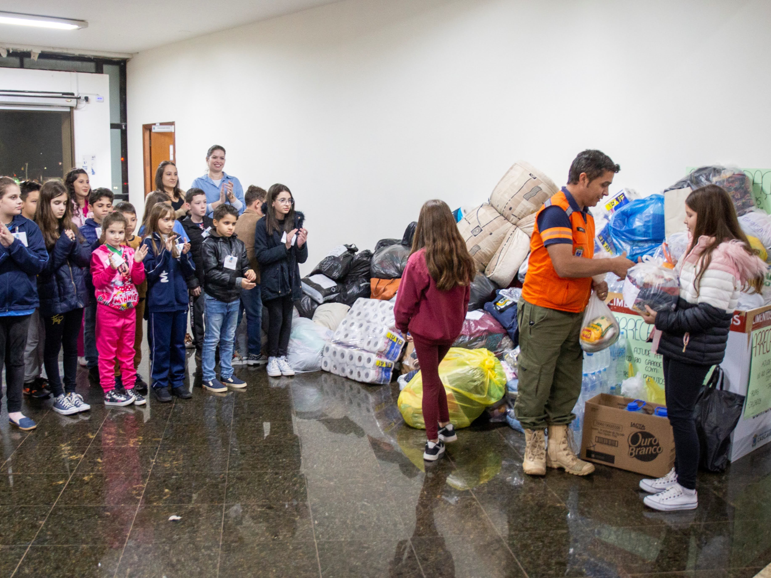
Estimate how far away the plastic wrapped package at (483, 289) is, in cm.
510.2
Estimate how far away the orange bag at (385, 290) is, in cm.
581.2
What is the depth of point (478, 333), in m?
4.742
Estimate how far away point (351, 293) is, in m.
6.020
